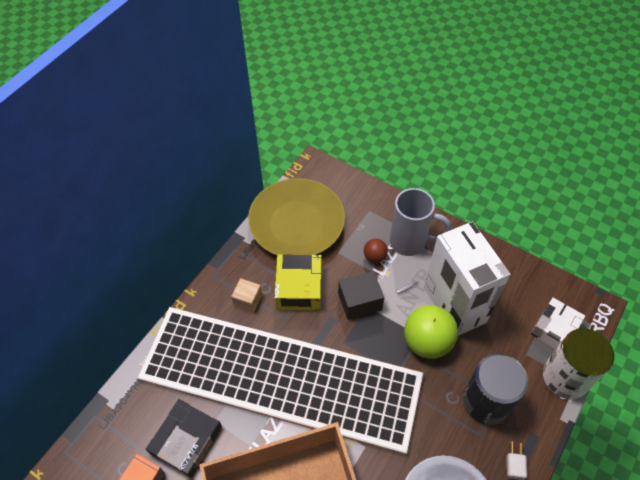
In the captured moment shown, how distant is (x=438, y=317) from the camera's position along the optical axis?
100.0cm

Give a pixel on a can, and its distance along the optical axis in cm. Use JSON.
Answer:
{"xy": [578, 363], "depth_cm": 92.3}

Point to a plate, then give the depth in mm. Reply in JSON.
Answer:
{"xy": [296, 217], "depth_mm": 1192}

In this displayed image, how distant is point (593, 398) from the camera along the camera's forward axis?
1759mm

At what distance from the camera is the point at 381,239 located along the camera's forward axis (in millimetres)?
1169

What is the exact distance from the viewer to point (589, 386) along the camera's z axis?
3.148 ft

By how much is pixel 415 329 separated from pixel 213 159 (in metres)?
0.551

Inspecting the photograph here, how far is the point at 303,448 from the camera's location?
0.958m

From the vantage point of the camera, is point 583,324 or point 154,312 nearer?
point 583,324

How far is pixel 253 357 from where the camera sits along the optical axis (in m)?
1.031

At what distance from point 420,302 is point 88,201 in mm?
569

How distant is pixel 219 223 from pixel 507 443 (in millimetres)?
774

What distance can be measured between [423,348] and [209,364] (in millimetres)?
340

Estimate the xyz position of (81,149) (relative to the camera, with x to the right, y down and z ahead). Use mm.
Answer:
(-350, -133, 944)

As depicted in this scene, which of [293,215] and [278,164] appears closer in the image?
[293,215]

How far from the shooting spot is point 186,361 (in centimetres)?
103.1

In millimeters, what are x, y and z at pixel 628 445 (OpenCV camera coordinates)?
(811, 540, 1690)

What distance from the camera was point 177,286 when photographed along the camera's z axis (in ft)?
4.624

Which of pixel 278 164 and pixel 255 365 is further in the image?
pixel 278 164
